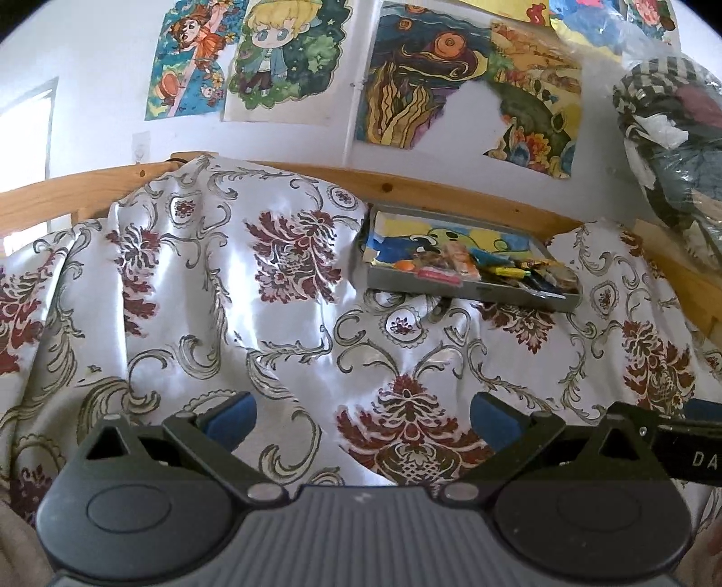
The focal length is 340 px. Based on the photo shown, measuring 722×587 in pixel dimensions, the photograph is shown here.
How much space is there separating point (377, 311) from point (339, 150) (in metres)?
0.411

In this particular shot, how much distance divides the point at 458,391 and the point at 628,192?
30.97 inches

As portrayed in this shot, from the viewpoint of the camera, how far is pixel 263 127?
638 millimetres

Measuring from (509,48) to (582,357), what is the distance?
686mm

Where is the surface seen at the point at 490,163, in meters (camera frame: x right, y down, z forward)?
(0.284, -0.337, 0.663)

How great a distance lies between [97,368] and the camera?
181 mm

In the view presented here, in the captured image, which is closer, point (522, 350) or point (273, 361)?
point (273, 361)

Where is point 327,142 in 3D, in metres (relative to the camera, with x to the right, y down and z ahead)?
(-0.080, -0.368, 0.655)

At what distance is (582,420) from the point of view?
1.044 ft

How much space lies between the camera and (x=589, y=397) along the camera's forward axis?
357 millimetres

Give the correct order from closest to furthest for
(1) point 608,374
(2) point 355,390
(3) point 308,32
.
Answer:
(2) point 355,390, (1) point 608,374, (3) point 308,32

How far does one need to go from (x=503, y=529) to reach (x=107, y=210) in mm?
580

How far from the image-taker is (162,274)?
0.336 meters

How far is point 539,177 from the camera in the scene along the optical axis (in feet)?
2.189

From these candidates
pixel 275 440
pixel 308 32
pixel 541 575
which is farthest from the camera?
pixel 308 32

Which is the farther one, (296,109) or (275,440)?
(296,109)

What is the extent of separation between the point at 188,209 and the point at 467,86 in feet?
2.031

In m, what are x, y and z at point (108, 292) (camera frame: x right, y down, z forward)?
(-0.231, -0.019, 0.238)

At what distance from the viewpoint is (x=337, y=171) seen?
2.039ft

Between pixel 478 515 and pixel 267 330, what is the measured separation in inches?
13.09

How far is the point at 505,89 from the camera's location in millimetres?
581

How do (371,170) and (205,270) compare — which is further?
(371,170)

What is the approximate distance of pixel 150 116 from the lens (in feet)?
2.009
